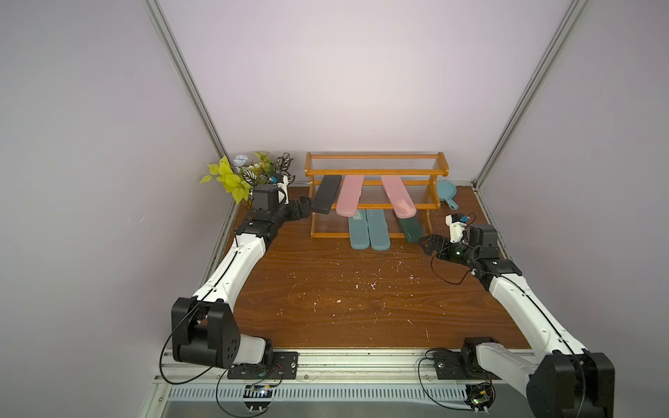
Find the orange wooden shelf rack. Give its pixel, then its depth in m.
(396, 194), 0.960 m
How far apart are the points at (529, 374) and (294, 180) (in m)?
0.83
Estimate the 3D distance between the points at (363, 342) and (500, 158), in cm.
94.1
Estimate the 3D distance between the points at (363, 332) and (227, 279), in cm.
51.8
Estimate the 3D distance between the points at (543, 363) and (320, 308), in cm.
61.1
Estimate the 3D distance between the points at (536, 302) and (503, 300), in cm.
5.9
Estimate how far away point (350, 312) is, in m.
0.85
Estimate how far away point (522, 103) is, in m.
0.92
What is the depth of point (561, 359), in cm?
39.6
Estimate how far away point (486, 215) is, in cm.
117.2
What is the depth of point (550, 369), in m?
0.39
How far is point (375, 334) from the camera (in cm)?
81.0
